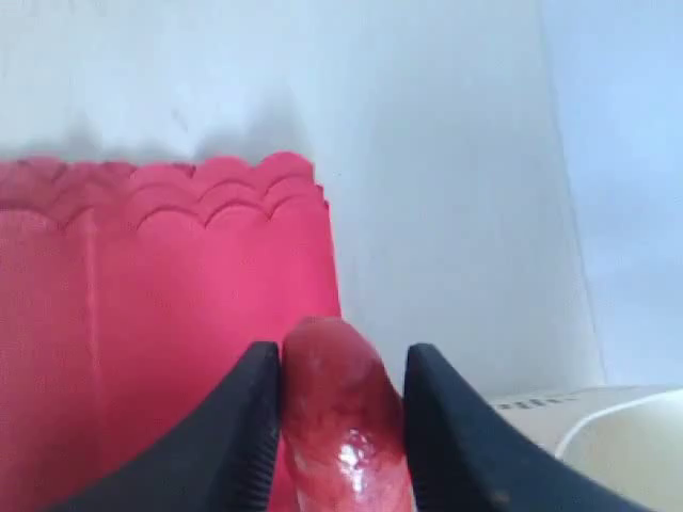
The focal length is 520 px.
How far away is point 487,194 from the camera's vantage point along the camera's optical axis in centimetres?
42.4

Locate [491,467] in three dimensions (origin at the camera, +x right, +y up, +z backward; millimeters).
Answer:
(20, -30, -69)

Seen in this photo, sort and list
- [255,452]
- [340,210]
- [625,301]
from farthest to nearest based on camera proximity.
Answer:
[625,301] → [340,210] → [255,452]

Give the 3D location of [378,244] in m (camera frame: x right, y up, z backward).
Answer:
(0.027, -0.007, -0.357)

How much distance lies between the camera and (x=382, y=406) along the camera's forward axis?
0.288 ft

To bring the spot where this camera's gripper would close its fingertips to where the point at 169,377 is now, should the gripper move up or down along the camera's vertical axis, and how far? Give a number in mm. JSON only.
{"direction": "down", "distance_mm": 38}

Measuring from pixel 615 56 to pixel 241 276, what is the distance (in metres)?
0.37

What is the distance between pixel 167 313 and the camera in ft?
0.89

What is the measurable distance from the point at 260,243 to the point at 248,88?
0.325 ft

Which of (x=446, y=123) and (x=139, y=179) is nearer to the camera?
(x=139, y=179)

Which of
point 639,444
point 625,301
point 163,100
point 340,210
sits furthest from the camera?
point 625,301

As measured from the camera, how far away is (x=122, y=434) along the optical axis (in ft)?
0.82

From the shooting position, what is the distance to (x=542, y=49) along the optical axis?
0.50 meters

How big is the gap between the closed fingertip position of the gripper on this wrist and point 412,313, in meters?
0.25

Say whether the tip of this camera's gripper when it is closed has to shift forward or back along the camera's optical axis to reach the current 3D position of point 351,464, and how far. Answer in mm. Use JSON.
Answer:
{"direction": "back", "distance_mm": 21}

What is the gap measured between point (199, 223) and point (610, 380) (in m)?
0.37

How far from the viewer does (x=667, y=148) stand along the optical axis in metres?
0.41

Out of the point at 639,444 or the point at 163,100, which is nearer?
the point at 163,100

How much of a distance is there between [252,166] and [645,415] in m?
0.33

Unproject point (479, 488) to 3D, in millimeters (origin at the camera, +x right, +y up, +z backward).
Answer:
(17, -31, -65)

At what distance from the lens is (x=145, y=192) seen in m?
0.28

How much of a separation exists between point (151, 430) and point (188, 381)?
0.091 ft

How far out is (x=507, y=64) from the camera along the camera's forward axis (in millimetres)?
468

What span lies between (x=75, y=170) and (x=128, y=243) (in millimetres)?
44

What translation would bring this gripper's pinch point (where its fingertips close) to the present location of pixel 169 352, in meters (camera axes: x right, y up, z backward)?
(-0.088, -0.026, -0.148)

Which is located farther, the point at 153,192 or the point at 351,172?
the point at 351,172

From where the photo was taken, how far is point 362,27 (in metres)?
0.38
